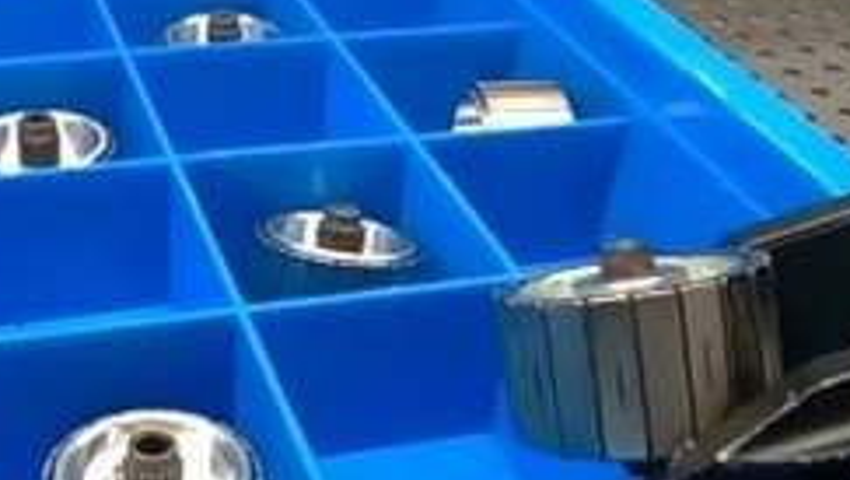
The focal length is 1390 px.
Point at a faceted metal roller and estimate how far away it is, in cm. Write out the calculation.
Pixel: (634, 348)
Edge pixels: (505, 352), (778, 352)
Apparent span = 778 - 505 = 273 px
Actual span ≈ 3.7 cm
Depth = focal length × actual span / apparent span = 1390 × 3.7 / 273 = 18.8 cm
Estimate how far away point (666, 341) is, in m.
0.179
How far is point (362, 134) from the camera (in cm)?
30.6
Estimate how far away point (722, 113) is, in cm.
26.3
